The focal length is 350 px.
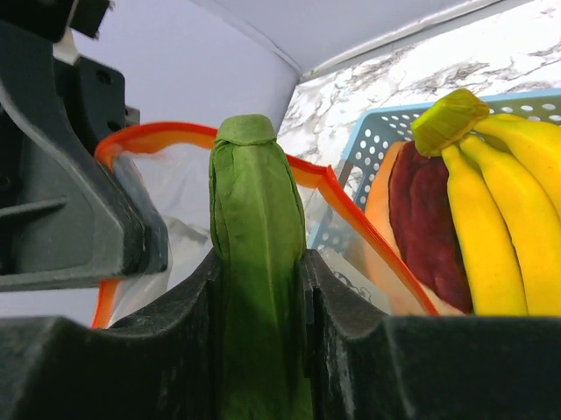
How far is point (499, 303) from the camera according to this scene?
234 mm

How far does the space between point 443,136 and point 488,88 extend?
0.18 meters

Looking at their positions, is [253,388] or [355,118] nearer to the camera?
[253,388]

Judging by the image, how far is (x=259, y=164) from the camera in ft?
0.41

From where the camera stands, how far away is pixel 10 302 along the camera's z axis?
1.876ft

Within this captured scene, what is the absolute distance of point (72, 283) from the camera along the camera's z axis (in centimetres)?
9.4

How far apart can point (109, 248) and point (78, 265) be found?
1.6cm

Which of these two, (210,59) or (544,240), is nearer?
(544,240)

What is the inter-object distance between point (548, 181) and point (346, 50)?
0.51 meters

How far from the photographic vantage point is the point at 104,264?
0.275 ft

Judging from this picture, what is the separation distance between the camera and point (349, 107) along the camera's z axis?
0.58 metres

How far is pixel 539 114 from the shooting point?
26.7 cm

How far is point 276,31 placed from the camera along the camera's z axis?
682 mm

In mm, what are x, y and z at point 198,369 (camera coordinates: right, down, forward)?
(-21, 40, 87)

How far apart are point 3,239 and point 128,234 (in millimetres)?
67

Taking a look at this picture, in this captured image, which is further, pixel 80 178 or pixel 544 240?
pixel 544 240

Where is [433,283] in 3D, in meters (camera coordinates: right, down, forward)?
(0.117, 0.056, 0.265)
